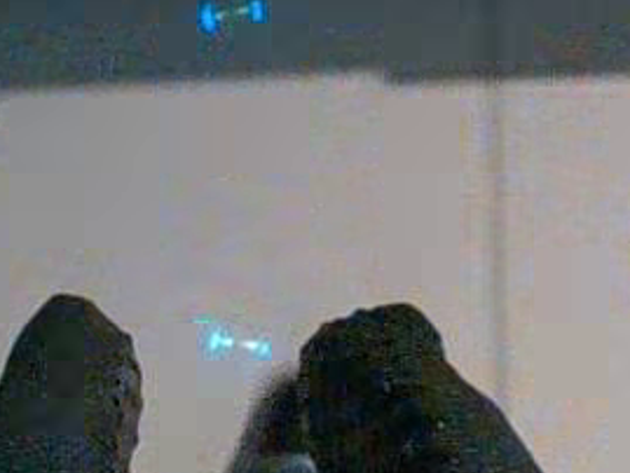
### Compute the depth of the spot at (457, 87) in camera coordinates. Reply in plain English.
From where the picture was taken, the spot at (457, 87) is about 24.1 inches away.

### The spot at (553, 300) — depth? Reply in plain English.
The camera sees the spot at (553, 300) at a depth of 23.8 inches.

### What's the range from the camera to the spot at (542, 186)? Reply in plain English.
Along the camera's viewing axis, the spot at (542, 186) is 23.9 inches out.

### Depth reading at the spot at (214, 193)? Reply in plain English.
Seen from the camera, the spot at (214, 193) lies at a depth of 23.8 inches.

### How far is the spot at (99, 272) from the spot at (457, 87)? Reply in plain English.
Going straight from the spot at (99, 272) to the spot at (457, 87) covers 10.1 inches.

